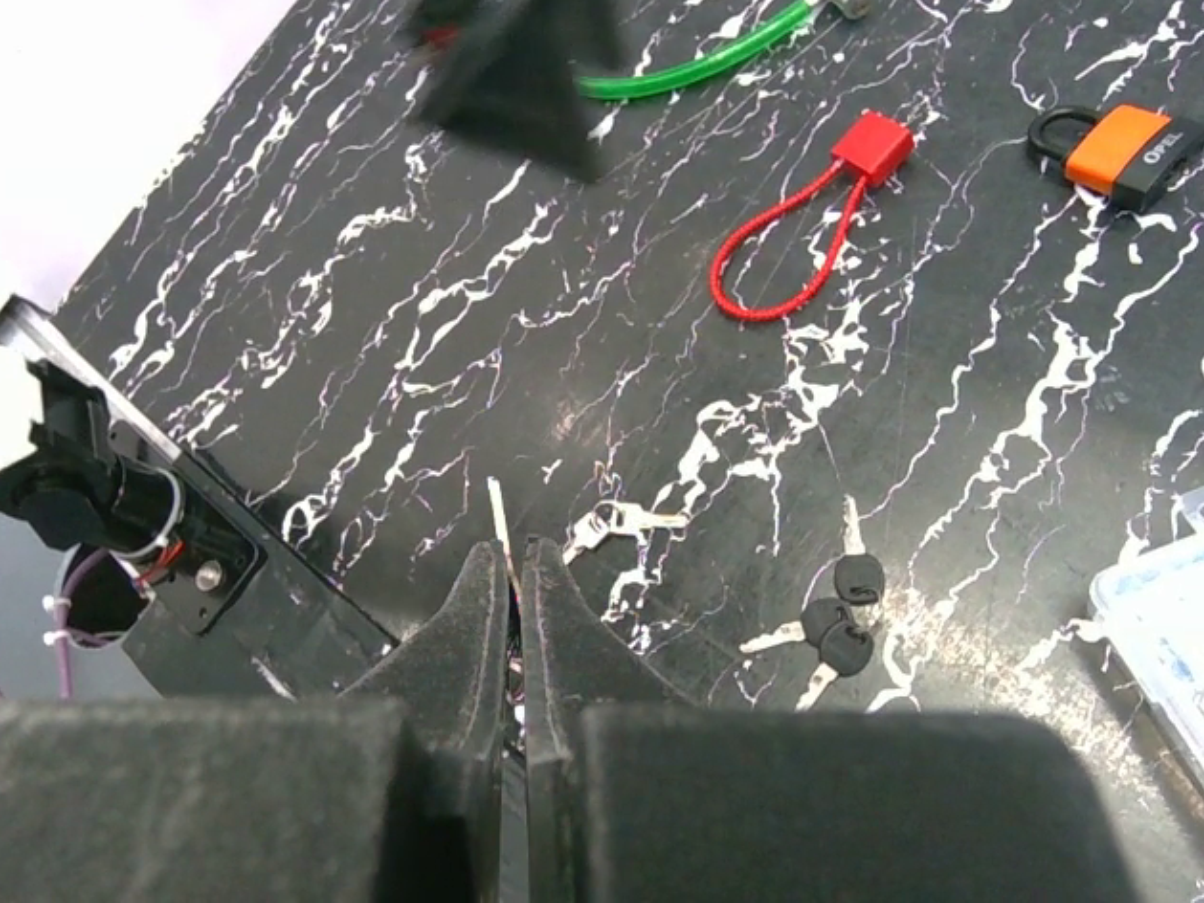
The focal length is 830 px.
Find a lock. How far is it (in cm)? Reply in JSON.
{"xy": [1137, 146], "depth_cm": 39.8}
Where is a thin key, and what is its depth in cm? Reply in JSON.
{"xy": [590, 528], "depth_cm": 45.7}
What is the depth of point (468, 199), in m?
0.58
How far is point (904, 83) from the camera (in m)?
0.49
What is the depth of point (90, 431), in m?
0.47
